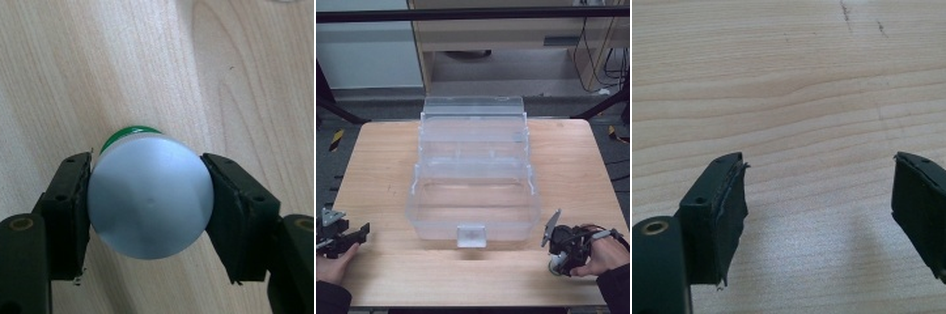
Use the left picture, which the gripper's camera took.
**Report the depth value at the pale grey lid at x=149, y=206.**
The camera is 3.2 inches from the pale grey lid at x=149, y=206.

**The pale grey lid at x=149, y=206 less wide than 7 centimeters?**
Yes

